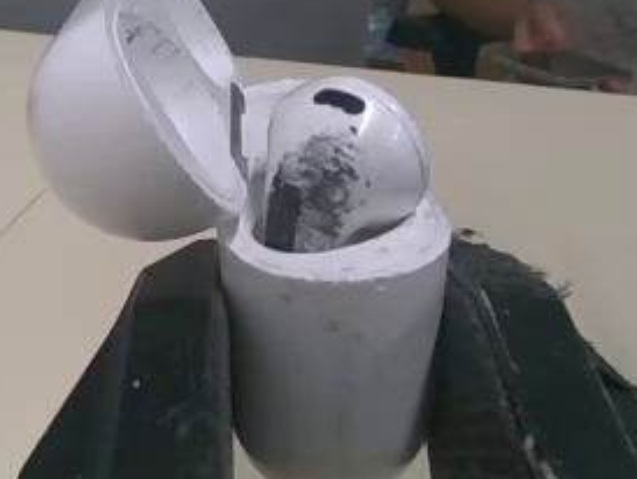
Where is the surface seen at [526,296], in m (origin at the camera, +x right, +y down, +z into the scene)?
(0.017, 0.005, 0.078)

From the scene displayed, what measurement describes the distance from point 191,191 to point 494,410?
0.03 metres

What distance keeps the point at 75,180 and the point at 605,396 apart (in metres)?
0.05

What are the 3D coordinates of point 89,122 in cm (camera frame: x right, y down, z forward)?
(-1.9, -1.0, 7.4)

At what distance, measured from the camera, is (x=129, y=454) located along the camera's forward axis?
63 mm

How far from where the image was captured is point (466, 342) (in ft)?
0.25

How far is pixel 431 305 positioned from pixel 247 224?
17mm

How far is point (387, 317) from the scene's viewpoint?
7.5 cm

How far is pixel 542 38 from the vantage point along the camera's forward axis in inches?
38.14

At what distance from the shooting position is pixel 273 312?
0.07 m

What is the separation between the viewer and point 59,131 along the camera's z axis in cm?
7.5

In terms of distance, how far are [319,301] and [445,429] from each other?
17mm

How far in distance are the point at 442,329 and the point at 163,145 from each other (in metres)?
0.03

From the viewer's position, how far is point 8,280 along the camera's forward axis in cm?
35.4

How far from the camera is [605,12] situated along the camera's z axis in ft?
3.13

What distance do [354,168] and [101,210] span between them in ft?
0.07

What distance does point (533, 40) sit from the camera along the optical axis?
971 mm

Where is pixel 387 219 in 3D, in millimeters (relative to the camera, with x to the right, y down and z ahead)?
(6, -2, 77)
